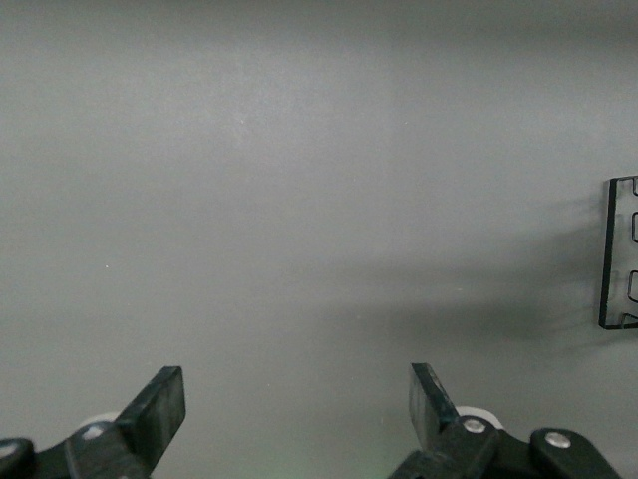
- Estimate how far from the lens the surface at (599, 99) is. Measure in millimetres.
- approx. 523 millimetres
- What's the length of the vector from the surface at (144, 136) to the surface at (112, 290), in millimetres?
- approx. 240 millimetres
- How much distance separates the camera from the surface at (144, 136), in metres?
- approx. 0.546 metres
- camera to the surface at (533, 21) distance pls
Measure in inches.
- approx. 20.0 inches
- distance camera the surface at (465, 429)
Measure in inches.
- approx. 4.1 inches
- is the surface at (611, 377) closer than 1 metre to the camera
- yes
